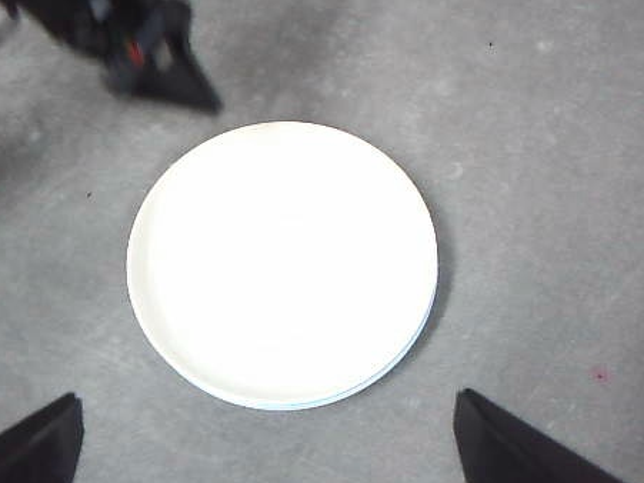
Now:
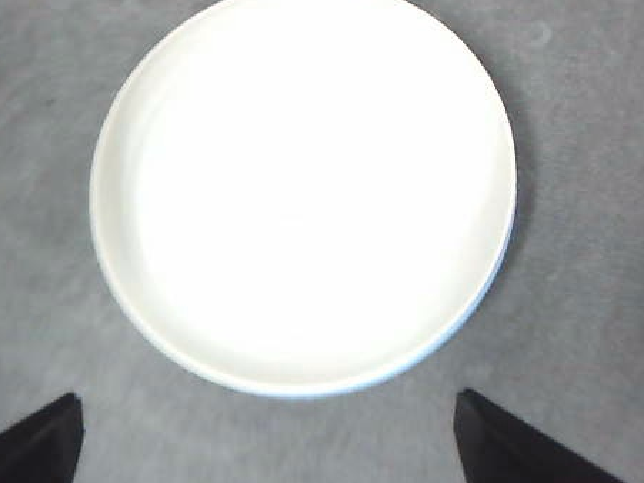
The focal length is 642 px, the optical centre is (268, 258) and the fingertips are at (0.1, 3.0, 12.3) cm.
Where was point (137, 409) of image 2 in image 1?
[145, 428]
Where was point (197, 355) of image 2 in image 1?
[201, 381]
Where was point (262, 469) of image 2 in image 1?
[243, 473]
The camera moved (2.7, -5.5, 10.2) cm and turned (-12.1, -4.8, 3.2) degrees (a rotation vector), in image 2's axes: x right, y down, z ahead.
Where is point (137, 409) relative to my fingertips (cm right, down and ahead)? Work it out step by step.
In image 1: (145, 428)
Lens distortion: small
Without the rotation = (145, 428) rotated by (12.1, 4.8, -3.2) degrees = (209, 292)
Shift in y = 292 - 409 = -117 px
Pixels from centre = 292 - 258 = 34 px
Depth = (focal length * move down - pixels from centre * move ahead) / shift = (642 * (-5.5) - 34 * 10.2) / (-117) = (-3531 - 346.8) / (-117) = -3877.8 / (-117) = 33.1 cm
Right of the camera = (x - centre x) * depth / focal length = (137 - 268) * 33.1 / 642 = -6.8 cm
Down from the camera = (y - centre y) * depth / focal length = (409 - 258) * 33.1 / 642 = 7.8 cm
From the fingertips = (right, down, depth) - fingertips = (-6.8, 7.8, 33.1) - (0.1, 3.0, 12.3) = (-6.9, 4.8, 20.8) cm
Is that point where the fingertips would close? no
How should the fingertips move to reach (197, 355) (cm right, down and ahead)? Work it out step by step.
In image 1: (201, 381)
Lens distortion: small
Without the rotation = (201, 381) rotated by (12.1, 4.8, -3.2) degrees = (259, 246)
Shift in y = 246 - 355 = -109 px
Pixels from centre = 246 - 258 = -12 px
Depth = (focal length * move down - pixels from centre * move ahead) / shift = (642 * (-5.5) - (-12) * 10.2) / (-109) = (-3531 - (-122.4)) / (-109) = -3408.6 / (-109) = 31.3 cm
Right of the camera = (x - centre x) * depth / focal length = (197 - 268) * 31.3 / 642 = -3.5 cm
Down from the camera = (y - centre y) * depth / focal length = (355 - 258) * 31.3 / 642 = 4.7 cm
From the fingertips = (right, down, depth) - fingertips = (-3.5, 4.7, 31.3) - (0.1, 3.0, 12.3) = (-3.6, 1.7, 19.0) cm
Is that point where the fingertips would close? no
